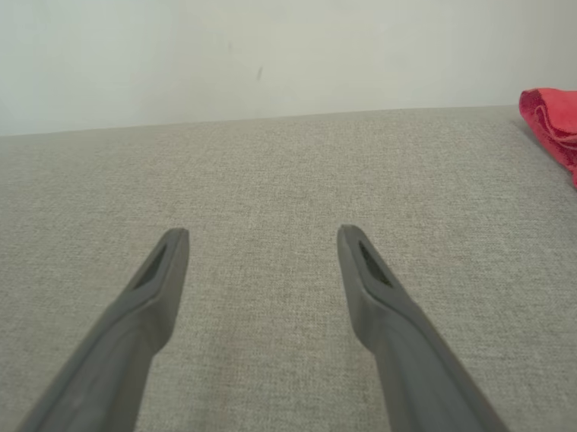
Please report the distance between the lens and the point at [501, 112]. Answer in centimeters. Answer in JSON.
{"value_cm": 31.9}

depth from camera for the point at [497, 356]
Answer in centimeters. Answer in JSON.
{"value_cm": 13.4}

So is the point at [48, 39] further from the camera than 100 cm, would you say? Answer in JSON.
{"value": false}

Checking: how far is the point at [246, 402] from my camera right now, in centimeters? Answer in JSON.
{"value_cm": 13.0}

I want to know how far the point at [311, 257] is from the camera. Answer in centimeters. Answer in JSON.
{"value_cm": 18.1}

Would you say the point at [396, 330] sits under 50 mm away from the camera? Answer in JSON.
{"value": false}

